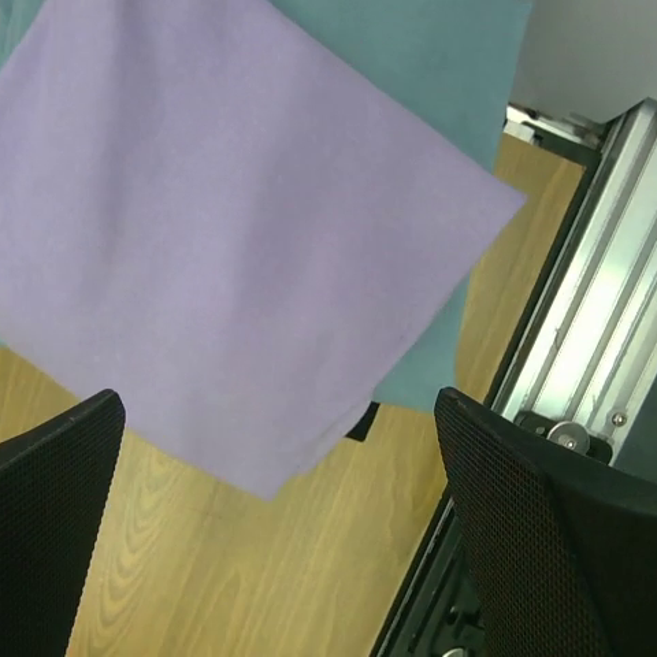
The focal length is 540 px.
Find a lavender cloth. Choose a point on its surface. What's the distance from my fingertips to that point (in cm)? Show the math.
Where the fingertips would meet: pixel (276, 402), depth ≈ 14.9 cm
Lavender cloth: pixel (179, 205), depth ≈ 26.7 cm
Forward = object depth − fingertip depth = 26.7 − 14.9 = 11.8 cm
Right of the fingertips ≈ -5.3 cm
Down from the fingertips ≈ -8.2 cm
Total distance = √(forward² + right² + down²) = √(11.8² + (-5.3)² + (-8.2)²) = 15.3 cm
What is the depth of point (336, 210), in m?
0.272
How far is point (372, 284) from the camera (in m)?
0.274
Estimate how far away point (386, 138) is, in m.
0.266
